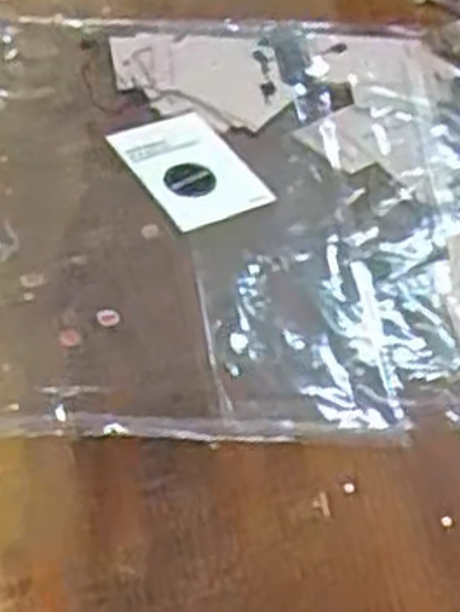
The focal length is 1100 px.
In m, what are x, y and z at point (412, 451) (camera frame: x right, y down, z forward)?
(0.083, 0.066, 0.505)

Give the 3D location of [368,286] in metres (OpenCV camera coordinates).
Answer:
(0.072, -0.010, 0.578)

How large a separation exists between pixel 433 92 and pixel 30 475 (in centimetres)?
37.7

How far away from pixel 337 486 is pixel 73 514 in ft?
0.379

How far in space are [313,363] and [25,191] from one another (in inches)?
7.74

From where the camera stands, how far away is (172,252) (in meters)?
0.586

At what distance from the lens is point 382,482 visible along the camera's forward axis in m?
0.489

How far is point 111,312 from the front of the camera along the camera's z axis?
541 mm

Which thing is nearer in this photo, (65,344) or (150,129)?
(65,344)

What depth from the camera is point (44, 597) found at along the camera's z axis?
429 millimetres

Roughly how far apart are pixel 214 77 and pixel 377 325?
0.216 metres

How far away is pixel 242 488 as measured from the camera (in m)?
0.477

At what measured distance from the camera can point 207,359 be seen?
52.1cm

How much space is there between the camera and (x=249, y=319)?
540 millimetres

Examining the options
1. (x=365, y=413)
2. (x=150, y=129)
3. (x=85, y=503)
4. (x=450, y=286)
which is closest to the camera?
(x=85, y=503)

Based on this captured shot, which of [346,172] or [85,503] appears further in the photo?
[346,172]

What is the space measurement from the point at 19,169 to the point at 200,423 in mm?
212

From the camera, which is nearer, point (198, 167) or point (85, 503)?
point (85, 503)

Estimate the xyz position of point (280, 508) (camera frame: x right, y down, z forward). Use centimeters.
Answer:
(2.1, 8.7, 47.3)

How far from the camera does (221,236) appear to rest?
0.600 meters

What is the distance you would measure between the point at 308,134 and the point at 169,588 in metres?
0.325

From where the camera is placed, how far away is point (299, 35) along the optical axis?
0.725 m

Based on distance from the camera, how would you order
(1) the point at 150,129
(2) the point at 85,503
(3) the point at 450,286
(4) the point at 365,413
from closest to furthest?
(2) the point at 85,503 → (4) the point at 365,413 → (3) the point at 450,286 → (1) the point at 150,129
